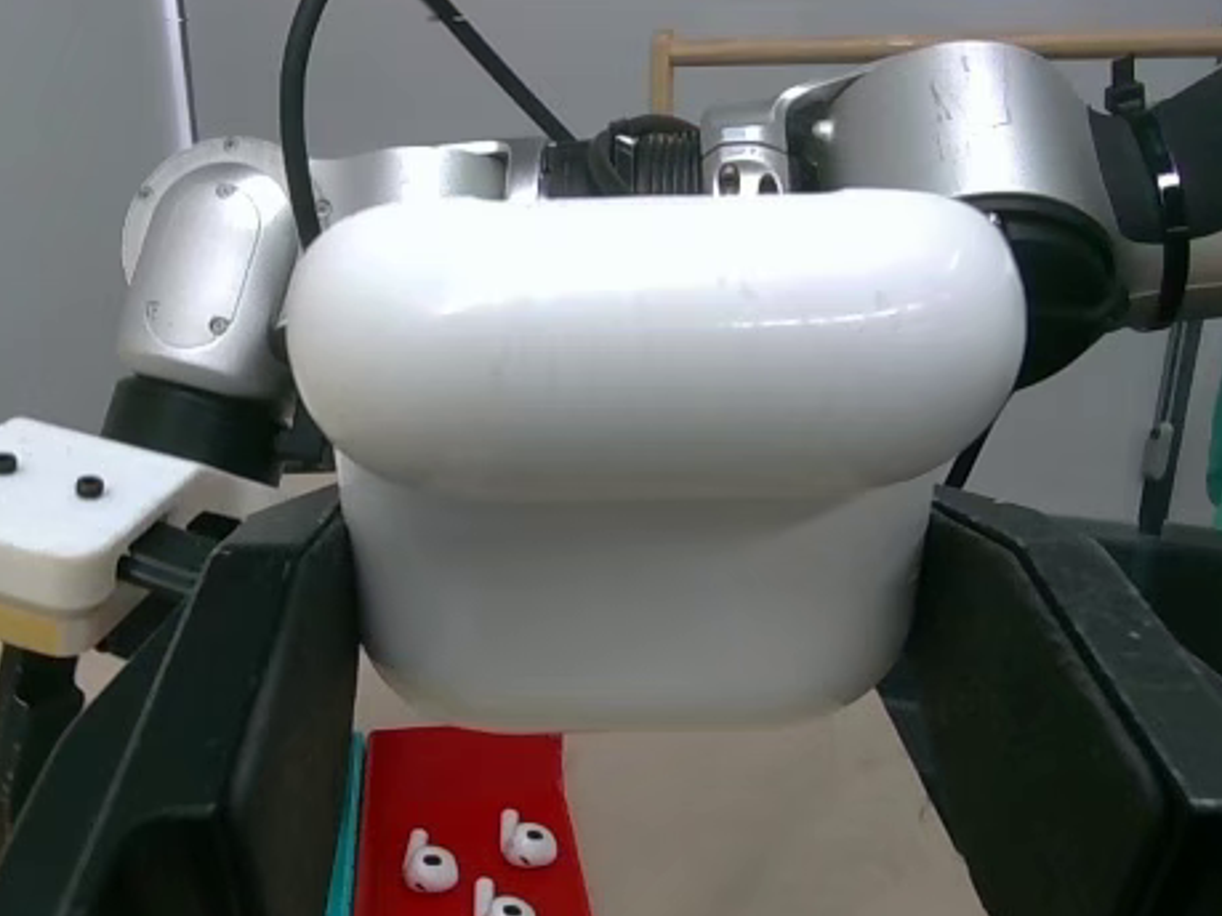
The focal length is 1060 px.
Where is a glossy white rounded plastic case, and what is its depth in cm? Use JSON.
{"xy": [640, 432], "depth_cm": 7.3}
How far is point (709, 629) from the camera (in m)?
0.090
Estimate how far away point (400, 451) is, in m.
0.076
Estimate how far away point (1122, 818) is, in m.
0.062
